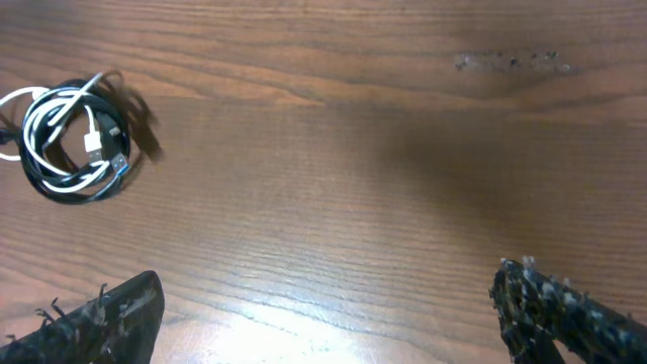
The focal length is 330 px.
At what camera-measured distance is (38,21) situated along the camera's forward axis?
324 millimetres

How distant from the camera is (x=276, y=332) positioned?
0.787 ft

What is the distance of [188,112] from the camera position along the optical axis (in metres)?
0.28

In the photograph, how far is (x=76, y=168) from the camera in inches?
11.41

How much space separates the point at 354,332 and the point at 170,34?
0.30m

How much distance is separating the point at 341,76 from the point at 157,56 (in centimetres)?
17.1

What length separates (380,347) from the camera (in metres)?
0.23

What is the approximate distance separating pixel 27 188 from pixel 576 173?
0.45 m

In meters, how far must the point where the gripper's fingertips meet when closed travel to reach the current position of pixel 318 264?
0.15

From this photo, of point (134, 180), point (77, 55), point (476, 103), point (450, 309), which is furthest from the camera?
point (77, 55)

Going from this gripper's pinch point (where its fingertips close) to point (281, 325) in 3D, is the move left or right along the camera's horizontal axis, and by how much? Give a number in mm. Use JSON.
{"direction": "left", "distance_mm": 28}

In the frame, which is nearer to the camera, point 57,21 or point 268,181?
point 268,181

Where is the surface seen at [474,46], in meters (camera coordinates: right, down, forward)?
(0.120, -0.105, 0.254)

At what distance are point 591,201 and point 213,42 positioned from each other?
319 millimetres

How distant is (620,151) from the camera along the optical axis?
22.6 centimetres

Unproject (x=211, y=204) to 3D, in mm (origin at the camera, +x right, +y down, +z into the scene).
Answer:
(-88, 19, 265)

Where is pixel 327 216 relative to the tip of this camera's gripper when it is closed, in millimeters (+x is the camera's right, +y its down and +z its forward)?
(5, -7, 154)

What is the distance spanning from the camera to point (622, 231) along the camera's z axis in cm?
21.7

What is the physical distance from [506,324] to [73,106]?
33.5 centimetres

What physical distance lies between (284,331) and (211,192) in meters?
0.12

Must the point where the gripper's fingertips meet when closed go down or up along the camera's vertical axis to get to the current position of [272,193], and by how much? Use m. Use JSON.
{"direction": "up", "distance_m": 0.025}

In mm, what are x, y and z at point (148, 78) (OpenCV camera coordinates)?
(-156, -92, 294)

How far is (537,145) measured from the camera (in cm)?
23.5

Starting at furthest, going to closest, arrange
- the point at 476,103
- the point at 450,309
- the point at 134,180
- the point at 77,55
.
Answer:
the point at 77,55, the point at 134,180, the point at 476,103, the point at 450,309

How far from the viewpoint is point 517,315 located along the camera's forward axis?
0.255ft

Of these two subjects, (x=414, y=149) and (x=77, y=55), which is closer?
(x=414, y=149)

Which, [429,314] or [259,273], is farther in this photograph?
[259,273]
